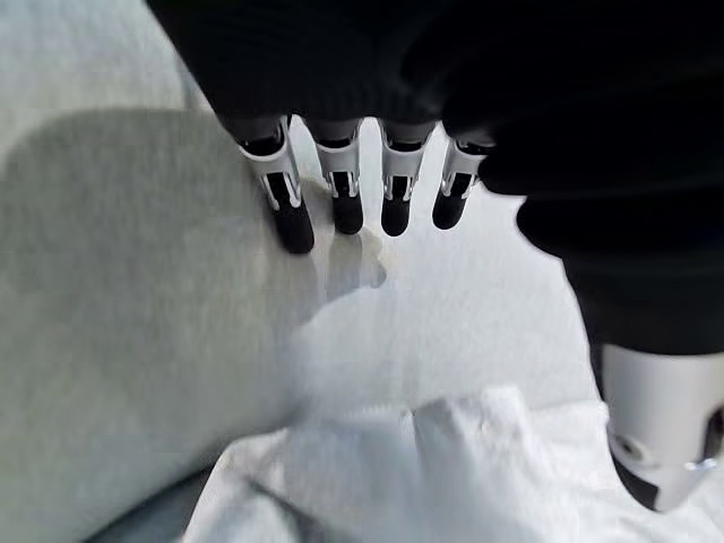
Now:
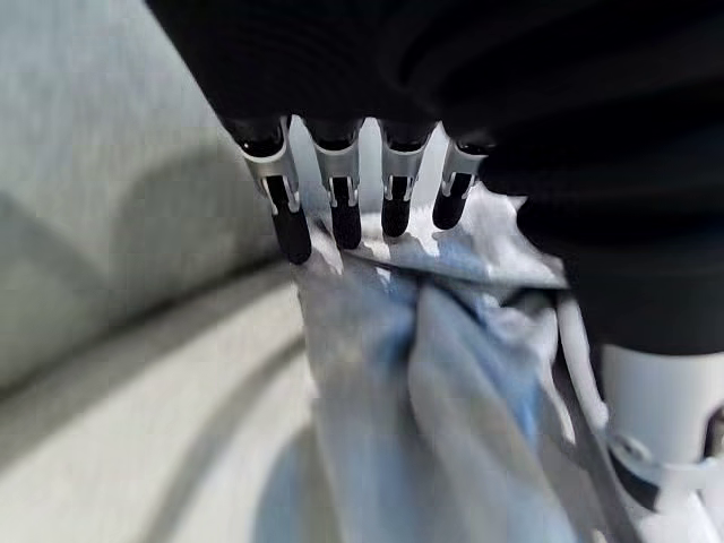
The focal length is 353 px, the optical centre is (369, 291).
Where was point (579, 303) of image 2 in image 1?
on the gripper
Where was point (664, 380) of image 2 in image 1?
on the gripper
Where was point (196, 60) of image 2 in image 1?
on the gripper
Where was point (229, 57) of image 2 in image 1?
on the gripper
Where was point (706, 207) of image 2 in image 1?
on the gripper
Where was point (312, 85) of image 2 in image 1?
on the gripper
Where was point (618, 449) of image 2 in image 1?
on the gripper
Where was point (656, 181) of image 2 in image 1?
on the gripper
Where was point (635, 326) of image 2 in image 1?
on the gripper
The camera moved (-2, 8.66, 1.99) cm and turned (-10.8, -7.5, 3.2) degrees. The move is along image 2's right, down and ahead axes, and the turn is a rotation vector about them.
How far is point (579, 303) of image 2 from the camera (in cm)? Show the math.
Same point in image 1: it moves with the camera, so can't triangulate
Estimated depth: about 7.0 cm
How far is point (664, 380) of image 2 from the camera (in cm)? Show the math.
Same point in image 1: it moves with the camera, so can't triangulate
Estimated depth: about 6.9 cm
